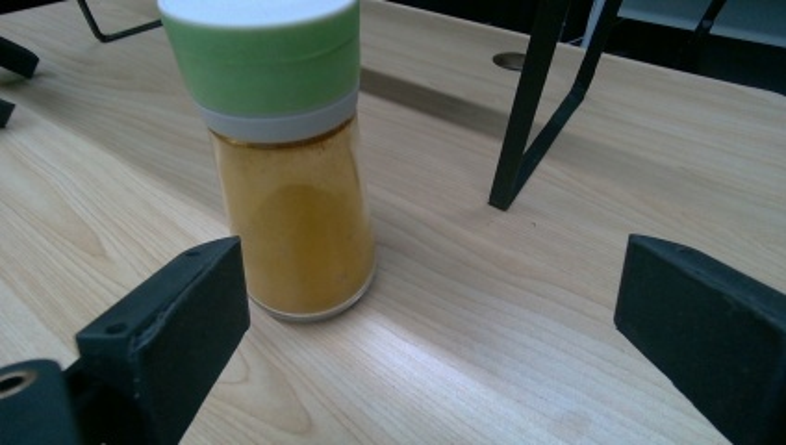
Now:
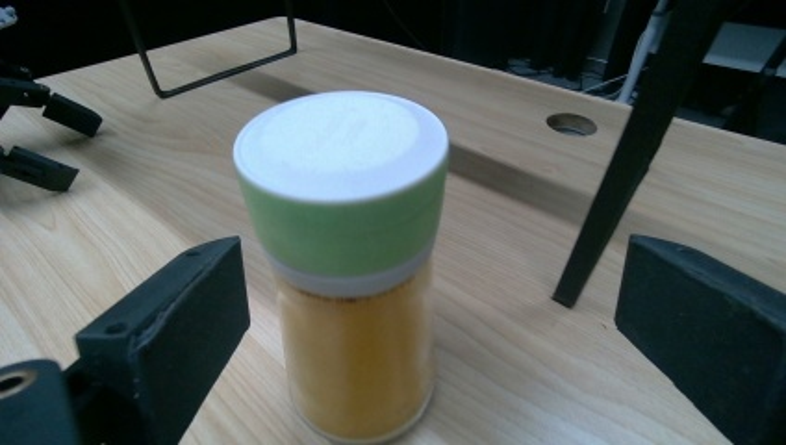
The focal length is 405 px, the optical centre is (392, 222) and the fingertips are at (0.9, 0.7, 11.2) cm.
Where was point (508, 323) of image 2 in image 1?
[447, 224]
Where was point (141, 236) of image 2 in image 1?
[89, 165]
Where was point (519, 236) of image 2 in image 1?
[461, 155]
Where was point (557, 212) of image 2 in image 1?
[497, 135]
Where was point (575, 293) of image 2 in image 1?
[509, 198]
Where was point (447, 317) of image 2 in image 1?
[391, 222]
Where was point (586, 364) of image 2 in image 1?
[516, 253]
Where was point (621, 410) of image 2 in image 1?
[545, 286]
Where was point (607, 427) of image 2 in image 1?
[531, 299]
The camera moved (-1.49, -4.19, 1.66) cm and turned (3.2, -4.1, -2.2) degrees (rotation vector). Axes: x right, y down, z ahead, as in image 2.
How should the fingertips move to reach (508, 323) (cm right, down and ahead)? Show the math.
In image 1: (447, 224)
Lens distortion: small
With the camera's turn undone = (447, 224) rotated by (-3.2, 4.1, 2.2) degrees = (476, 250)
Parallax in y = 250 − 323 = -73 px
Pixels from centre = 250 − 222 = 28 px
Depth = (focal length × move down − pixels from centre × move ahead) ÷ parallax = (405 × (-4.19) − 28 × 1.66) ÷ (-73) = (-1696.95 − 46.48) ÷ (-73) = -1743.43 ÷ (-73) = 23.9 cm
Right of the camera = (x − centre x) × depth ÷ focal length = (508 − 392) × 23.9 ÷ 405 = 6.8 cm
Down from the camera = (y − centre y) × depth ÷ focal length = (323 − 222) × 23.9 ÷ 405 = 6.0 cm
From the fingertips = (right, down, depth) − fingertips = (6.8, 6.0, 23.9) − (0.9, 0.7, 11.2) = (5.9, 5.3, 12.7) cm
Would the fingertips close on that exact spot? no
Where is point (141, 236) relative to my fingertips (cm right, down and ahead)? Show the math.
In image 1: (89, 165)
Lens distortion: small
With the camera's turn undone = (89, 165) rotated by (-3.2, 4.1, 2.2) degrees = (136, 180)
Parallax in y = 180 − 236 = -56 px
Pixels from centre = 180 − 222 = -42 px
Depth = (focal length × move down − pixels from centre × move ahead) ÷ parallax = (405 × (-4.19) − (-42) × 1.66) ÷ (-56) = (-1696.95 − (-69.72)) ÷ (-56) = -1627.23 ÷ (-56) = 29.1 cm
Right of the camera ≈ -18.2 cm
Down from the camera ≈ 1.0 cm
From the fingertips = (right, down, depth) − fingertips = (-18.2, 1.0, 29.1) − (0.9, 0.7, 11.2) = (-19.1, 0.3, 17.9) cm
Would the fingertips close on that exact spot? no
